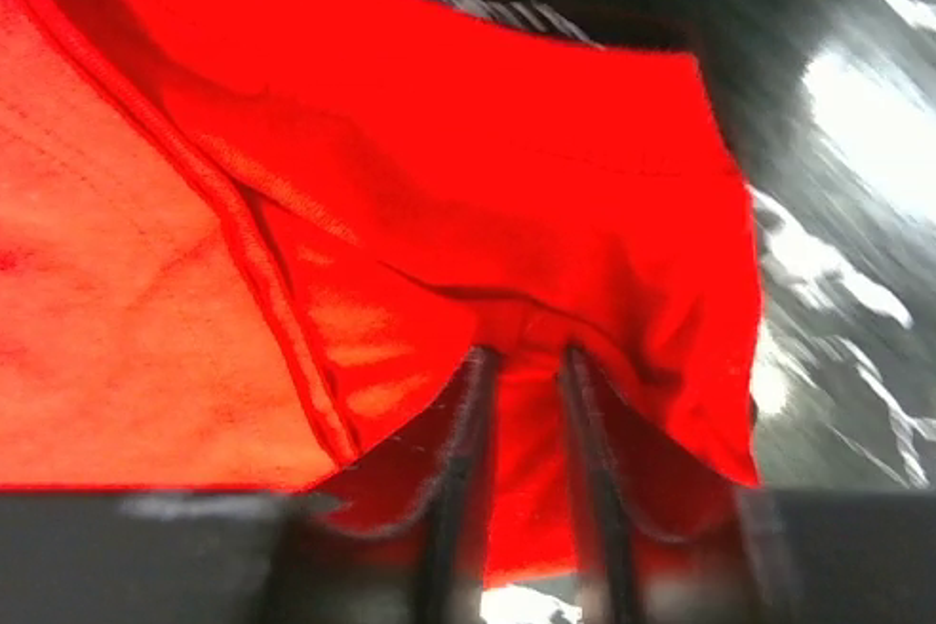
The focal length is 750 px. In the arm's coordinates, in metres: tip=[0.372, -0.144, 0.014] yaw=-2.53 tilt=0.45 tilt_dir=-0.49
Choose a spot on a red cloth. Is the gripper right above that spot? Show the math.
Red cloth: pixel (238, 185)
Going straight down, the gripper lands at: (528, 364)
Error right in the picture ≈ -0.056 m
Error up in the picture ≈ 0.035 m
Picture right, in the arm's axes = (cos(yaw), sin(yaw)) = (cos(-2.53), sin(-2.53)) = (-0.819, -0.574)
Picture up, in the arm's axes = (-sin(yaw), cos(yaw)) = (0.574, -0.819)
Move = error right × picture right + error up × picture up = -0.056 × (-0.819, -0.574) + 0.035 × (0.574, -0.819) = (0.066, 0.003) m
Target = tip + move = (0.372, -0.144) + (0.066, 0.003) = (0.438, -0.141) m
Length of the move = √(0.066² + 0.003²) = 0.066 m
Lined up (within 0.02 m)? 0.066 ≥ 0.02, so no
